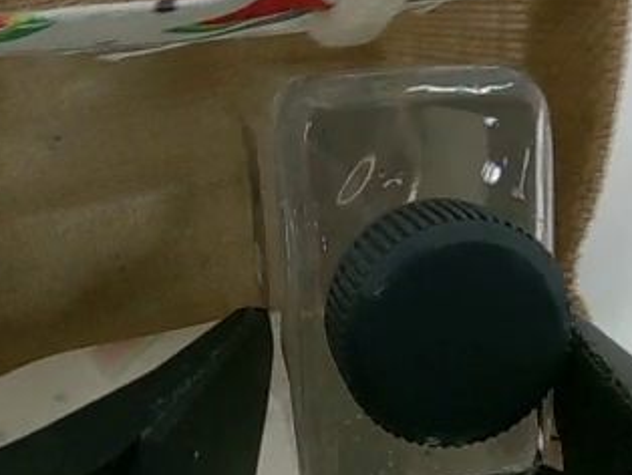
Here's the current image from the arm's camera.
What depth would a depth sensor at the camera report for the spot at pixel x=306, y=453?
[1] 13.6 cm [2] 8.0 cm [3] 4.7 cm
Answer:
1
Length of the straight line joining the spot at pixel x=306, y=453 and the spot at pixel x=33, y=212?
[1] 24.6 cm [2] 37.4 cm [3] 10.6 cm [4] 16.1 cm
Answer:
4
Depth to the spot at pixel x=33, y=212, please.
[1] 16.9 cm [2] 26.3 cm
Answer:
2
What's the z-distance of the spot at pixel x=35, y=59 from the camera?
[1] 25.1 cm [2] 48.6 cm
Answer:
1
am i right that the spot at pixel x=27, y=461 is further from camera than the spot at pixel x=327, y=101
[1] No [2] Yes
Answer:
1
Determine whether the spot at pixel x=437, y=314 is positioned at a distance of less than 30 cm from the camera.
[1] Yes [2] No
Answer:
1
